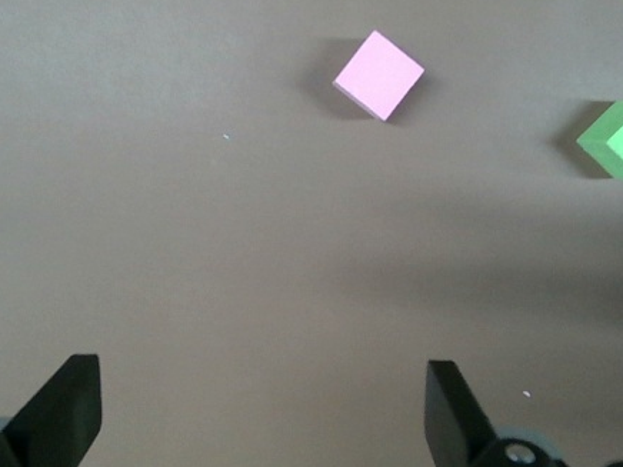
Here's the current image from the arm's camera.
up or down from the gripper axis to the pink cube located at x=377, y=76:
up
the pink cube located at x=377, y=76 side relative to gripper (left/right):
right
